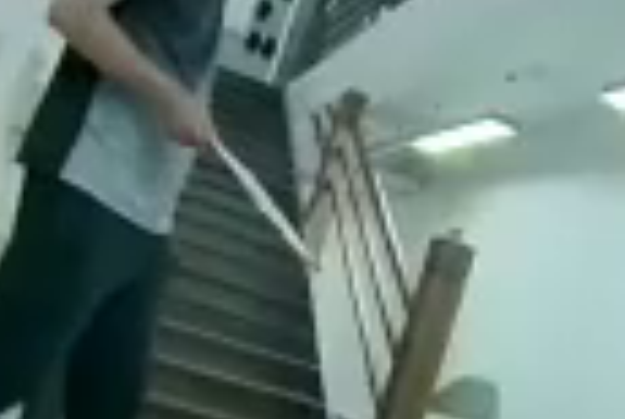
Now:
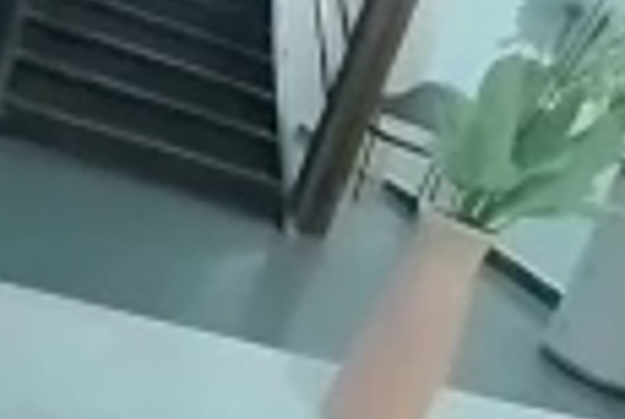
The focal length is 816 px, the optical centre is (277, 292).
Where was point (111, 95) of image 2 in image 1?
[169, 412]
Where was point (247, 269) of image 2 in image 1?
out of view
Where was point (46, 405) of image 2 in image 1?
out of view
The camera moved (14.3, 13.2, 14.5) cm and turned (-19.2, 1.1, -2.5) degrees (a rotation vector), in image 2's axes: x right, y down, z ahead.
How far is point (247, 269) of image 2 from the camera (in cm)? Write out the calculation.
Same point in image 1: out of view, so can't triangulate
Depth ≈ 250.9 cm
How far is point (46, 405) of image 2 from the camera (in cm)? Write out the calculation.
Same point in image 1: out of view, so can't triangulate
Depth ≈ 34.9 cm
